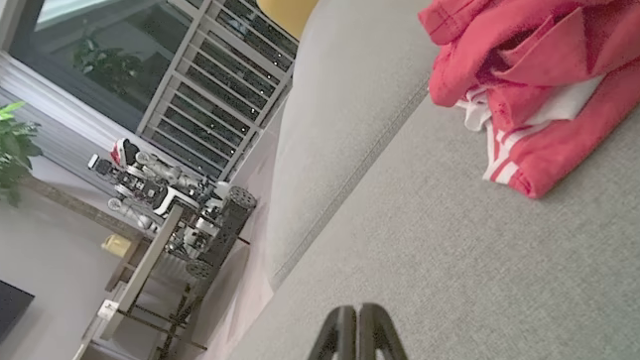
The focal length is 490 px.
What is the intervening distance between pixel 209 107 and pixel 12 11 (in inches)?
58.06

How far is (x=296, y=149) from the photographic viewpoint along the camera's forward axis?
993mm

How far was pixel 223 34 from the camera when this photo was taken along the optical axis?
13.695 feet

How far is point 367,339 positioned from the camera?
0.285 ft

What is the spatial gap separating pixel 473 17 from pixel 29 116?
4316mm

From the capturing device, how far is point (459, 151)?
12.54 inches

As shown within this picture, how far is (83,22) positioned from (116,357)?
2.72 metres

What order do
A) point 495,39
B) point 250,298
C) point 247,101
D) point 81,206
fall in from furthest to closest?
point 247,101 → point 81,206 → point 250,298 → point 495,39

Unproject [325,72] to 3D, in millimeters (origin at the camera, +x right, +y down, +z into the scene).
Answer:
(16, -238, 1184)

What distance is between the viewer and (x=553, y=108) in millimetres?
227

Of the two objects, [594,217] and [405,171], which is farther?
[405,171]

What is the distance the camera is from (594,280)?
179mm

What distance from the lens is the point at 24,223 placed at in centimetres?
343.5

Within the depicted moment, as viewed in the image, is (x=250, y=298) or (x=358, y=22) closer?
(x=358, y=22)

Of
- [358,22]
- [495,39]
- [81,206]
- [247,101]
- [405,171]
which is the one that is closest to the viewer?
[495,39]

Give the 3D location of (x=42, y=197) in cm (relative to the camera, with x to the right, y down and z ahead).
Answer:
(-201.1, 14.0, 369.6)

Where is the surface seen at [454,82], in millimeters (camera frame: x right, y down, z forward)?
(74, -52, 278)

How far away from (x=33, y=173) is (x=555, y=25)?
161.51 inches

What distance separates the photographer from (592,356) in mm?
162

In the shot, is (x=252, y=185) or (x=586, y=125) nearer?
(x=586, y=125)

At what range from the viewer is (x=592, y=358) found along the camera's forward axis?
0.16m

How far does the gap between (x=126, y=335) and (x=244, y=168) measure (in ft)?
6.62

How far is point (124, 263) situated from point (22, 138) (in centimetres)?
112.6
